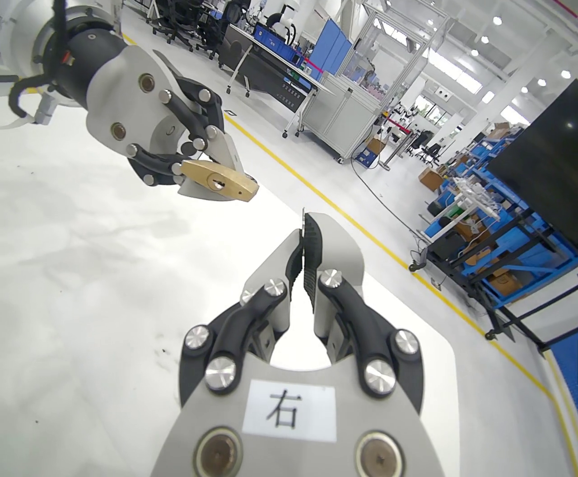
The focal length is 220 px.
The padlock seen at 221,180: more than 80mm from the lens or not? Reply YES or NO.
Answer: YES.
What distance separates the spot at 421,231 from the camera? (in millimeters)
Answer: 2762
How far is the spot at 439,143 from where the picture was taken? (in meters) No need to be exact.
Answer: 5.32
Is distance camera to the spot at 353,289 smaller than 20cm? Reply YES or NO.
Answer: YES.
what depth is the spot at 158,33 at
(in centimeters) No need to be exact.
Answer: 318
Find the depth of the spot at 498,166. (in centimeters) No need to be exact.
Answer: 138
